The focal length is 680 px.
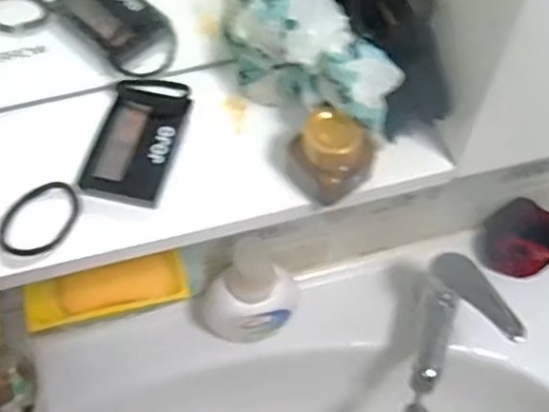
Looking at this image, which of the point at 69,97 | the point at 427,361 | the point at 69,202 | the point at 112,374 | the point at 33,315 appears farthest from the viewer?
the point at 112,374

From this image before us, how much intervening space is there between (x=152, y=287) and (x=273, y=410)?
304 mm

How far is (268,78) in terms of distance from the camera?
0.40 m

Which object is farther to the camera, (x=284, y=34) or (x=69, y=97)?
(x=69, y=97)

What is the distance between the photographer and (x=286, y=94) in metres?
0.40

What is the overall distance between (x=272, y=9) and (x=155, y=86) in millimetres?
97

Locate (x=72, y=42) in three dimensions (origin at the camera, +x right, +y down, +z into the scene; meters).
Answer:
(-0.131, -0.106, 0.433)

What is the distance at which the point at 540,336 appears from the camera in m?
0.73

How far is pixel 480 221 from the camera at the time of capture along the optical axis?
762 millimetres

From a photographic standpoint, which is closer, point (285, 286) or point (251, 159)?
point (251, 159)

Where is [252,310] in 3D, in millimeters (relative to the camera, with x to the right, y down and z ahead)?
(-22, 101, 662)

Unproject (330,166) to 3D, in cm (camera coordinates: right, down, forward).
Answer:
(2.9, -2.0, 35.7)

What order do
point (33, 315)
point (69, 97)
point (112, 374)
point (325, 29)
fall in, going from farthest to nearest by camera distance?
point (112, 374) → point (33, 315) → point (69, 97) → point (325, 29)

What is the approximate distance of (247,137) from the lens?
0.40m

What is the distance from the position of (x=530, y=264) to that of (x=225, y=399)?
14.47 inches

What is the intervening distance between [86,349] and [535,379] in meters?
0.47

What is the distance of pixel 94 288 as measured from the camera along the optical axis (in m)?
0.55

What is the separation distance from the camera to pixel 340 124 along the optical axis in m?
0.35

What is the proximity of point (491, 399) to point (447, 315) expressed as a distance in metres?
0.16

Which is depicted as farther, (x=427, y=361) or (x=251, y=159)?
(x=427, y=361)

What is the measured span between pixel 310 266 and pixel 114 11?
401 millimetres

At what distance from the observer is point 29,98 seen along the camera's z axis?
16.32 inches

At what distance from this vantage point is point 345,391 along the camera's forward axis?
0.80 m
